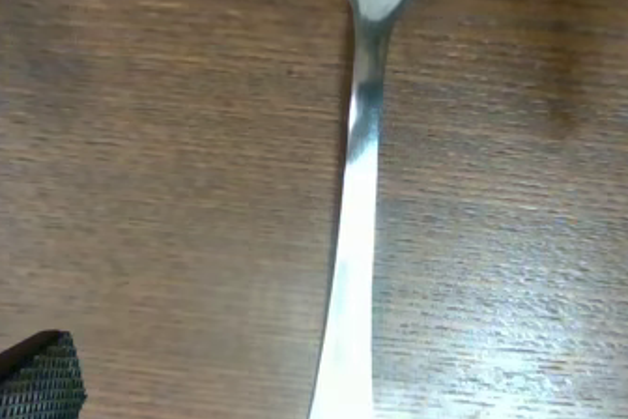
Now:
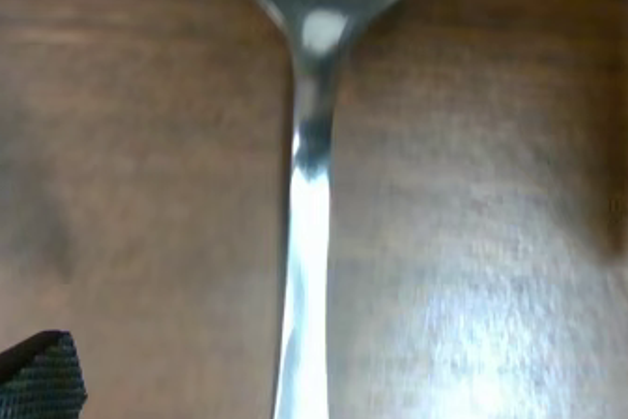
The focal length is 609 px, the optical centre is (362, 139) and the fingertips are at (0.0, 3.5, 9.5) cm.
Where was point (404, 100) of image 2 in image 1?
[442, 60]
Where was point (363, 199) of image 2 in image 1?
[406, 142]
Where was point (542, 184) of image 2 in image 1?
[557, 135]
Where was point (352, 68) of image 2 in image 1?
[399, 32]
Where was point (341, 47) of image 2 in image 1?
[393, 12]
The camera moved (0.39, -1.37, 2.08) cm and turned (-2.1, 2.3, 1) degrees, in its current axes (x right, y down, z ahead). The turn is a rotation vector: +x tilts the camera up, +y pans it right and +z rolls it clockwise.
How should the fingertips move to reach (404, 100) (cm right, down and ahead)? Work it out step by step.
Same point in image 1: (442, 60)
Lens distortion: small
With the camera's turn undone = (442, 60) rotated by (2.1, -2.3, -1) degrees = (416, 36)
Parallax in y = 36 − 100 = -64 px
Pixels from centre = 36 − 139 = -103 px
Depth = (focal length × move down − pixels from centre × move ahead) / parallax = (609 × (-1.37) − (-103) × 2.08) / (-64) = (-834.33 − (-214.24)) / (-64) = -620.09 / (-64) = 9.7 cm
Right of the camera = (x − centre x) × depth / focal length = (404 − 362) × 9.7 / 609 = 0.7 cm
Down from the camera = (y − centre y) × depth / focal length = (100 − 139) × 9.7 / 609 = -0.6 cm
Offset = (right, down, depth) − fingertips = (0.7, -0.6, 9.7) − (0.0, 3.5, 9.5) = (0.7, -4.1, 0.2) cm
Would closing now pinch that exact spot? no
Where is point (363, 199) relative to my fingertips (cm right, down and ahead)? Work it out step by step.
Same point in image 1: (406, 142)
Lens distortion: small
With the camera's turn undone = (406, 142) rotated by (2.1, -2.3, -1) degrees = (381, 119)
Parallax in y = 119 − 199 = -80 px
Pixels from centre = 119 − 139 = -20 px
Depth = (focal length × move down − pixels from centre × move ahead) / parallax = (609 × (-1.37) − (-20) × 2.08) / (-80) = (-834.33 − (-41.6)) / (-80) = -792.73 / (-80) = 9.9 cm
Right of the camera = (x − centre x) × depth / focal length = (363 − 362) × 9.9 / 609 = 0.0 cm
Down from the camera = (y − centre y) × depth / focal length = (199 − 139) × 9.9 / 609 = 1.0 cm
Offset = (right, down, depth) − fingertips = (0.0, 1.0, 9.9) − (0.0, 3.5, 9.5) = (0.0, -2.5, 0.4) cm
Would closing now pinch that exact spot? no
